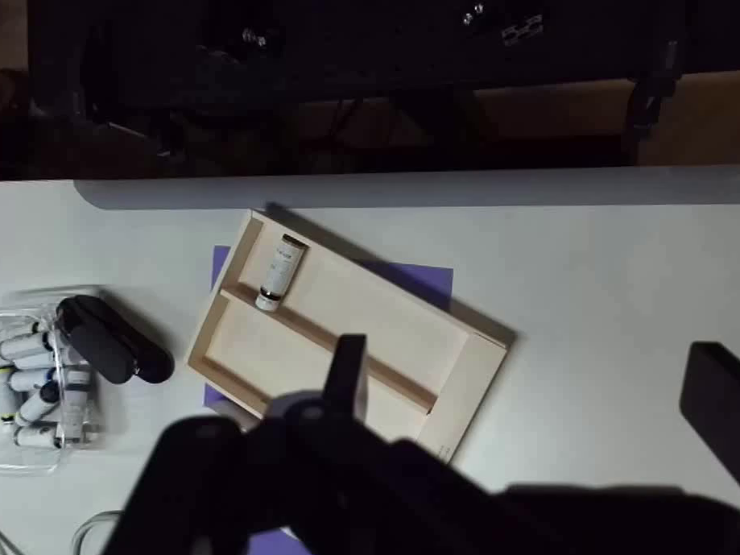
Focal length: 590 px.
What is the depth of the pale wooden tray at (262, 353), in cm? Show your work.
Actual size ~ 29.0 cm
Opposite edges: (214, 290), (468, 425)
Size in the image = sqrt((468 - 214)**2 + (425 - 290)**2) = 288 px
Depth = focal length * actual size / size in the image = 590 * 29.0 / 288 = 59.4 cm
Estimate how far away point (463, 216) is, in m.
0.557
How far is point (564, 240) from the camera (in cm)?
53.5
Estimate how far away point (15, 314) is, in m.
0.685
